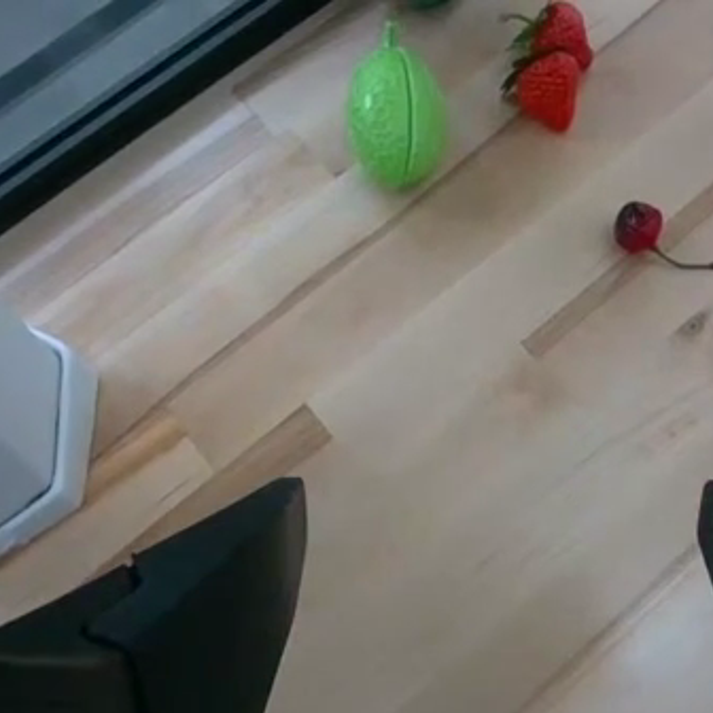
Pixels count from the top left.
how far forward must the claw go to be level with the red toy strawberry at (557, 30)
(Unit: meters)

0.290 m

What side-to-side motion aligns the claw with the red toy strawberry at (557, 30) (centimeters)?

4.6 cm right

